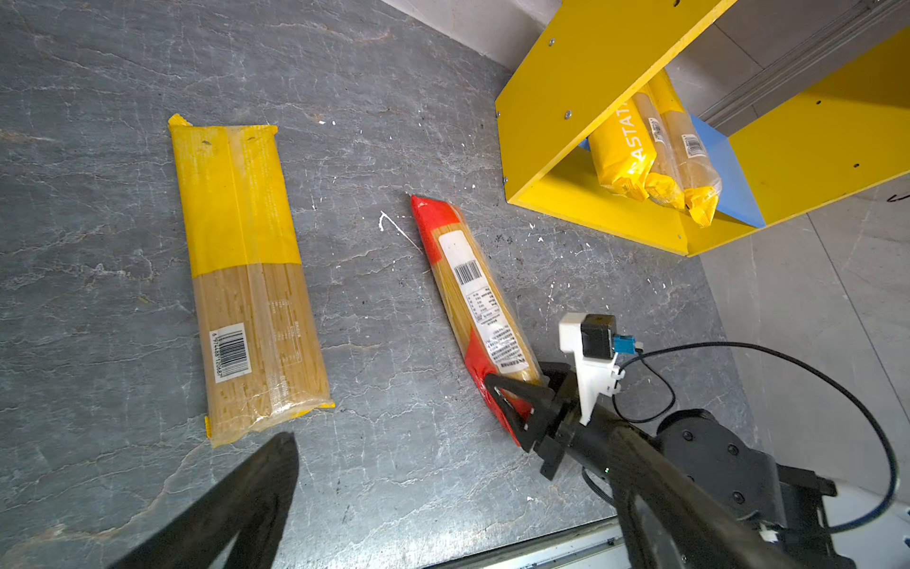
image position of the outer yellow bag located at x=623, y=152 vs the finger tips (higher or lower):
higher
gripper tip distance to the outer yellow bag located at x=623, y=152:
36cm
